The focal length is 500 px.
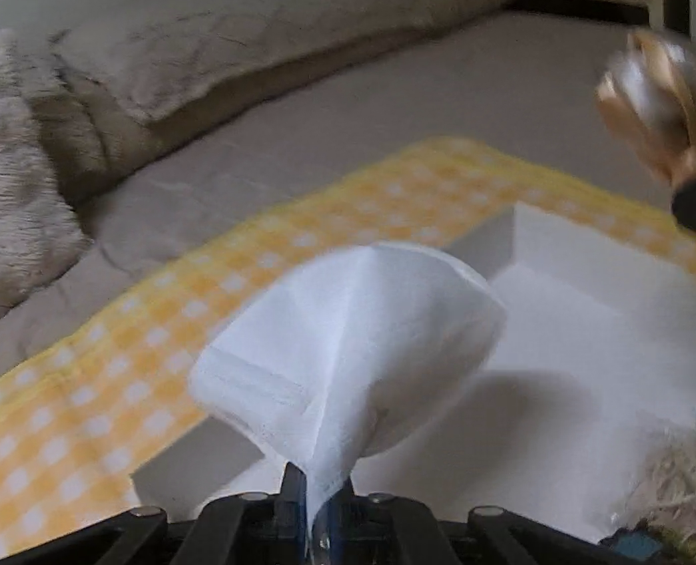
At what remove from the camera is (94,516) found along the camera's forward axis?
0.846 ft

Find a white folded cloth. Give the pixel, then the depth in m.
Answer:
(349, 340), 0.125 m

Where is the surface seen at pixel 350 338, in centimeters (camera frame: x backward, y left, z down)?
(-12.5, -0.1, 1.4)

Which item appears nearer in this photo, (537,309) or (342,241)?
(537,309)

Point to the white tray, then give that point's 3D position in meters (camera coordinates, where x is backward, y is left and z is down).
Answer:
(602, 327), at (-0.311, -0.176, 0.025)

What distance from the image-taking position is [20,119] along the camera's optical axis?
1.632 feet

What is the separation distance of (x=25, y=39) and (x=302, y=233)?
0.866 meters

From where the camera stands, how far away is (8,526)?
0.255 metres

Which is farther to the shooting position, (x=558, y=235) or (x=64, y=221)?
(x=64, y=221)

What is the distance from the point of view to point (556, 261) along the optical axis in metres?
0.349

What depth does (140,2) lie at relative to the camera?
0.905 meters

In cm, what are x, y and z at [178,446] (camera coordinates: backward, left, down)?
(-23.5, 8.7, 8.3)

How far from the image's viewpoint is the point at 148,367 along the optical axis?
0.357 meters

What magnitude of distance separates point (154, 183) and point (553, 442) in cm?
62.9

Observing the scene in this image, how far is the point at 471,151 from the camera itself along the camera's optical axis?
0.553 m

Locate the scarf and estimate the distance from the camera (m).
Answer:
(655, 107), 0.134 m

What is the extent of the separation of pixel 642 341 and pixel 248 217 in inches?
15.47

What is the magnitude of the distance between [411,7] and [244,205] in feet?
2.477

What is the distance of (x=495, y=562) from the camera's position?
7.0 cm

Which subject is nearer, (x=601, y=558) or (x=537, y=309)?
(x=601, y=558)
